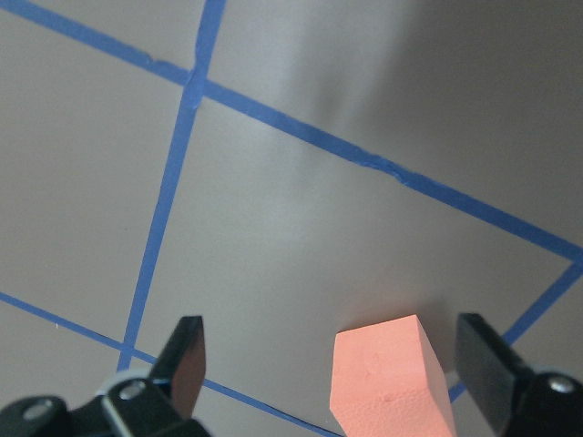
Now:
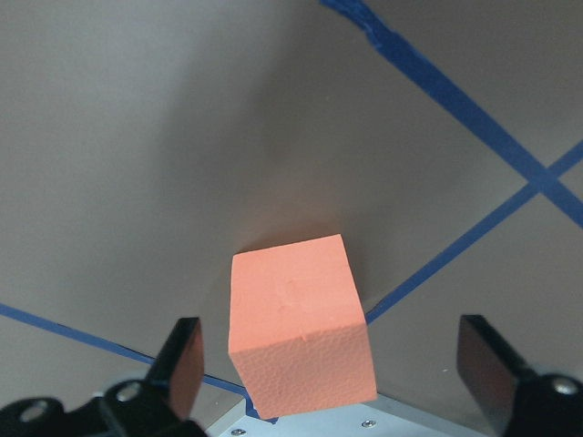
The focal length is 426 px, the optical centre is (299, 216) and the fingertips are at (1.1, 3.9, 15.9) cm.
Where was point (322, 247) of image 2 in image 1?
[400, 326]
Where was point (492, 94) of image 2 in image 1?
[509, 200]
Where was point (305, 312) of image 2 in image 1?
[384, 378]
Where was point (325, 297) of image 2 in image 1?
[400, 366]
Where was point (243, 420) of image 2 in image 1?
out of view
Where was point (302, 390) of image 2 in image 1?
out of view
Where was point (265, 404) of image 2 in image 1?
out of view
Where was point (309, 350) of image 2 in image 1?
[388, 408]
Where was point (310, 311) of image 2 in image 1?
[388, 377]
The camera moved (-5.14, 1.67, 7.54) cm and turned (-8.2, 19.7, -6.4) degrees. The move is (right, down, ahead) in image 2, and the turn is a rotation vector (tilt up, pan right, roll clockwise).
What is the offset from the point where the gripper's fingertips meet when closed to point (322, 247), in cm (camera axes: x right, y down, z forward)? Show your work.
Same point in image 1: (400, 326)
Lens distortion: small
Without the rotation = (400, 326) rotated by (8.2, -19.7, 6.4) degrees = (242, 263)
Parallax in x = 242 − 322 = -80 px
Pixels from centre = 242 − 299 = -57 px
Depth = (focal length × move right − pixels from centre × move ahead) ÷ parallax = (426 × (-5.14) − (-57) × 7.54) ÷ (-80) = (-2189.64 − (-429.78)) ÷ (-80) = -1759.86 ÷ (-80) = 22.0 cm
Right of the camera = (x − centre x) × depth ÷ focal length = (322 − 299) × 22.0 ÷ 426 = 1.2 cm
Down from the camera = (y − centre y) × depth ÷ focal length = (247 − 216) × 22.0 ÷ 426 = 1.6 cm
From the fingertips = (right, down, depth) − fingertips = (1.2, 1.6, 22.0) − (1.1, 3.9, 15.9) = (0.1, -2.3, 6.1) cm
Between the fingers? no
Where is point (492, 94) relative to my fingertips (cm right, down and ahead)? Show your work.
Same point in image 1: (509, 200)
Lens distortion: small
Without the rotation = (509, 200) rotated by (8.2, -19.7, 6.4) degrees = (353, 156)
Parallax in x = 353 − 492 = -139 px
Pixels from centre = 353 − 299 = 54 px
Depth = (focal length × move right − pixels from centre × move ahead) ÷ parallax = (426 × (-5.14) − 54 × 7.54) ÷ (-139) = (-2189.64 − 407.16) ÷ (-139) = -2596.8 ÷ (-139) = 18.7 cm
Right of the camera = (x − centre x) × depth ÷ focal length = (492 − 299) × 18.7 ÷ 426 = 8.5 cm
Down from the camera = (y − centre y) × depth ÷ focal length = (94 − 216) × 18.7 ÷ 426 = -5.4 cm
From the fingertips = (right, down, depth) − fingertips = (8.5, -5.4, 18.7) − (1.1, 3.9, 15.9) = (7.4, -9.3, 2.8) cm
Between the fingers? no
